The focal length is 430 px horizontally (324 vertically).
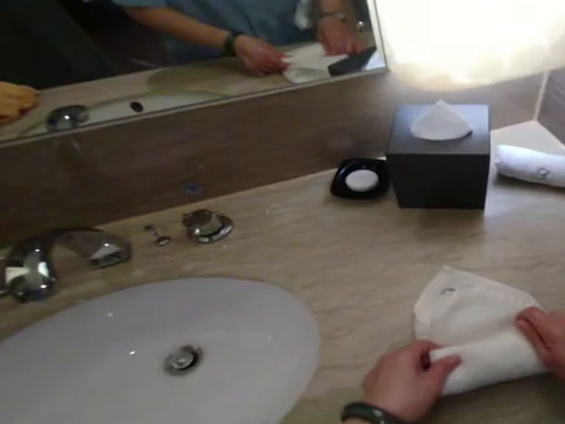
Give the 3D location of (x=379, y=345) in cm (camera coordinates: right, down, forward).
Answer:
(10.8, 20.4, 48.6)

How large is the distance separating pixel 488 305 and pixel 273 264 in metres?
0.30

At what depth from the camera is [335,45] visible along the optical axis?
970 millimetres

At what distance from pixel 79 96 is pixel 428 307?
3.338 ft

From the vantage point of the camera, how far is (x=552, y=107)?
608mm

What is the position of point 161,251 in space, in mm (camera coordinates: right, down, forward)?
(-163, 75, 721)

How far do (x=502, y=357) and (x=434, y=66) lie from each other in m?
0.44

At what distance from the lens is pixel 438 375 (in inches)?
15.56

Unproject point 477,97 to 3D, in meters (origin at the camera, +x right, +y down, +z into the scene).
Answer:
(0.327, -0.268, 0.679)

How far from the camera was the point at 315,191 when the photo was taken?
70.7 centimetres

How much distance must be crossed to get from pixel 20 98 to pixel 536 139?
107.9 cm

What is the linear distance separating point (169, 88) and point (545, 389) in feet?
3.44

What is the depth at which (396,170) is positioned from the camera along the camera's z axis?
1.815ft

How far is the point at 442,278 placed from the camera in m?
0.52

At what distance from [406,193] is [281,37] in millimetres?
846

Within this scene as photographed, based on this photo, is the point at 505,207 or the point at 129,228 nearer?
the point at 505,207

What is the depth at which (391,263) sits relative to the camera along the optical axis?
0.56 meters

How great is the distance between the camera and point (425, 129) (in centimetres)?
51.4

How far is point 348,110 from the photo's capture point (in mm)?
628
